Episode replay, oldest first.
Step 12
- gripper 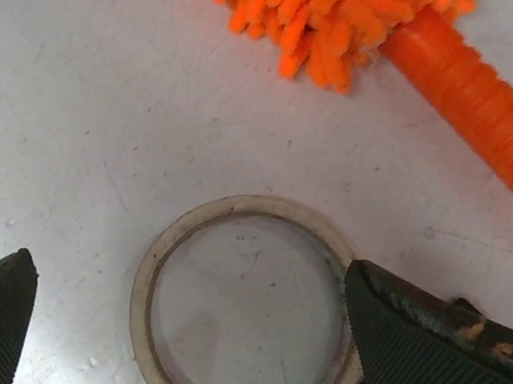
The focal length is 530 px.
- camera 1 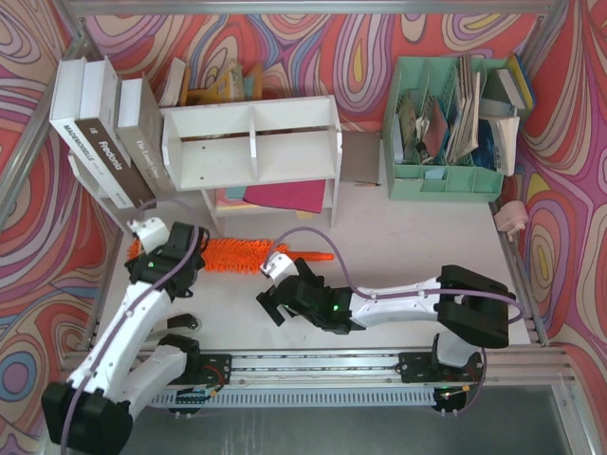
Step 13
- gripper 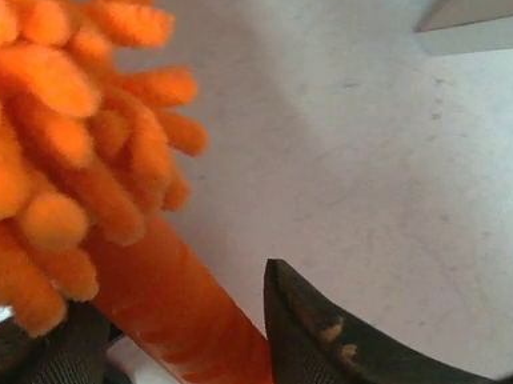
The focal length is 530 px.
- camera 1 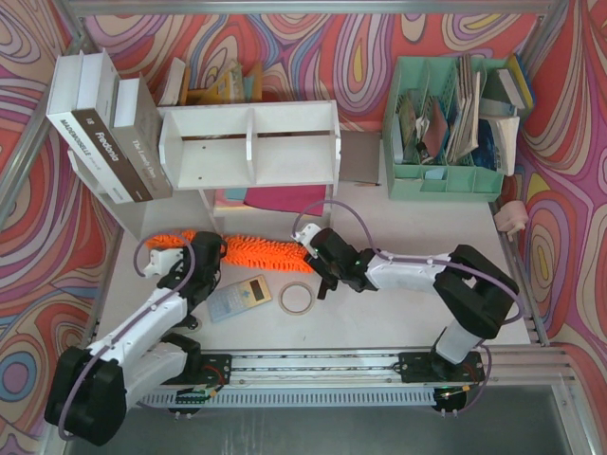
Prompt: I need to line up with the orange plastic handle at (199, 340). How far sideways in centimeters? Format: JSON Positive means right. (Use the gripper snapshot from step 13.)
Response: {"right_cm": 0.3}

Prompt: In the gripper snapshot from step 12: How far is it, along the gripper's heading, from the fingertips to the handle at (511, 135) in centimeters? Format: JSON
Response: {"value_cm": 5.8}

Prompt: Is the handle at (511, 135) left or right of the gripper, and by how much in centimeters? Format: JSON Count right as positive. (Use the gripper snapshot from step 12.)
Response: {"right_cm": 11.3}

